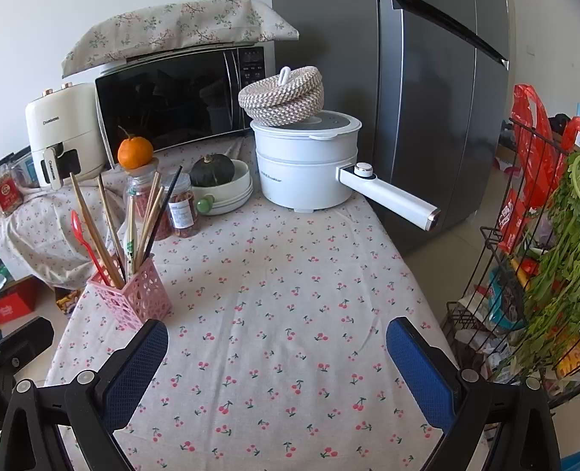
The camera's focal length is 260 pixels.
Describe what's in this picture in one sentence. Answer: A gripper's two dark fingers reach over a table with a floral cloth, with a white pot, a microwave, jars and a pink holder of utensils on it, a grey fridge behind and a wire rack of greens to the right.
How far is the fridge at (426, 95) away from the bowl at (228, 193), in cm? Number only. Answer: 53.6
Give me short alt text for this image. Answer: Gripper view of a kitchen table covered with a flower-print cloth.
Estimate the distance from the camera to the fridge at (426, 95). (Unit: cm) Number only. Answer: 52.3
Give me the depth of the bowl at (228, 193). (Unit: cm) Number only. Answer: 52.3
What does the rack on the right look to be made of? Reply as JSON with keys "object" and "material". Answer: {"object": "rack", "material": "metal wire"}
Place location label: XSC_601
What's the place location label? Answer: XSC_601
